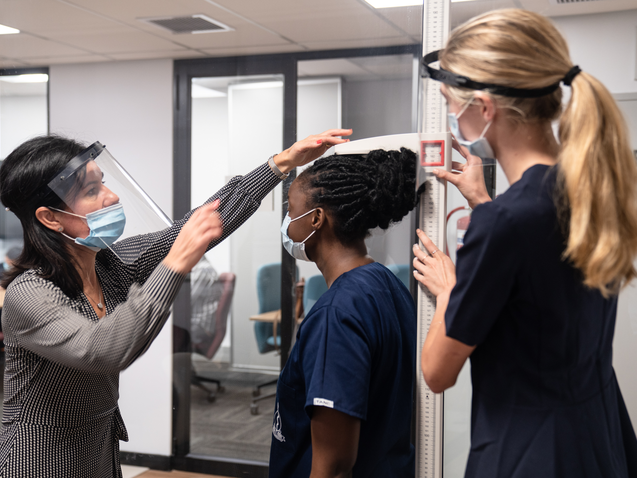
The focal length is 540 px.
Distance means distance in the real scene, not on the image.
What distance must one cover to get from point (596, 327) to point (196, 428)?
7.88 feet

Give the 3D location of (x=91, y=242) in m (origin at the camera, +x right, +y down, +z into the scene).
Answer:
(-0.55, 0.01, 1.31)

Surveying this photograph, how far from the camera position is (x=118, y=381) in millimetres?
1358

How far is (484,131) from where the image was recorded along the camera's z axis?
0.93 meters

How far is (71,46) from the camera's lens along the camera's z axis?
2.33 m

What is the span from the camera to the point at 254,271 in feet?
8.81

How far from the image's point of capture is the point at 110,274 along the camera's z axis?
146 cm

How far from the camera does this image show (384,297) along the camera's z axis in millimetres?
1205

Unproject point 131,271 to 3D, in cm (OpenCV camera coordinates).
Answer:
(-52, 9, 150)

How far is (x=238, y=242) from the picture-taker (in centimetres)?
266

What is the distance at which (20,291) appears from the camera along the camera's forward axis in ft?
3.79

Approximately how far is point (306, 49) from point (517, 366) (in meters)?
1.67

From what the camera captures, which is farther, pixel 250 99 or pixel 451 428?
pixel 250 99

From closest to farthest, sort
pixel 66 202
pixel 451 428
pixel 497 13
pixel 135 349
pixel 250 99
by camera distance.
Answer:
pixel 497 13, pixel 135 349, pixel 66 202, pixel 451 428, pixel 250 99

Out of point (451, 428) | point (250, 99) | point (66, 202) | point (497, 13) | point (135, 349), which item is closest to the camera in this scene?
point (497, 13)

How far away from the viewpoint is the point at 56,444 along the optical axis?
1234 mm

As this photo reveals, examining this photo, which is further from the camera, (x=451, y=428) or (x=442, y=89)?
(x=451, y=428)

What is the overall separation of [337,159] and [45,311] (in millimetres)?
752

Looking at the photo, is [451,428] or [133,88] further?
[133,88]

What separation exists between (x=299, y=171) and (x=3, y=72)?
1204mm

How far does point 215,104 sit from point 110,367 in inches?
70.3

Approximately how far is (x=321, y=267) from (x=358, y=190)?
0.21 metres

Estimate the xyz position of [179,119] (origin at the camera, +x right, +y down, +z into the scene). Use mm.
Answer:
(-676, -580, 2624)
